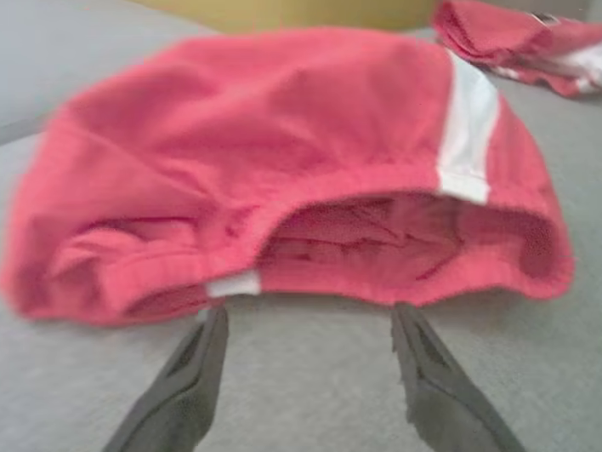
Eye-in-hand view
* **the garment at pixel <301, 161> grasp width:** 10.9 centimetres.
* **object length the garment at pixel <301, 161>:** 21.9 centimetres.
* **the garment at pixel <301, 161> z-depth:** 17.2 centimetres.
